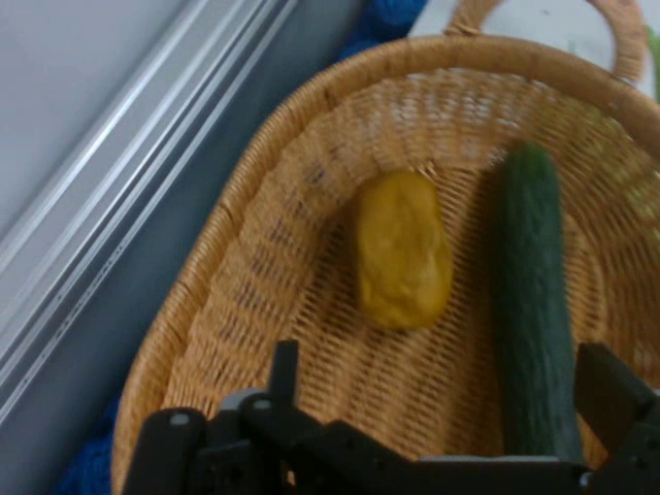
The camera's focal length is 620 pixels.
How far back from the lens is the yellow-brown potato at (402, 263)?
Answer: 32.9 cm.
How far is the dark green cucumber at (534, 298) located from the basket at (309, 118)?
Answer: 16.0 cm.
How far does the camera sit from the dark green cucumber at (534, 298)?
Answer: 33.1 cm.
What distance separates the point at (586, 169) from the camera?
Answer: 37.9 cm.
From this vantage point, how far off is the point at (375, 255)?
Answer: 33.1 cm.
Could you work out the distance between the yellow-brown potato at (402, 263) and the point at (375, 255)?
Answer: 1.5 cm.
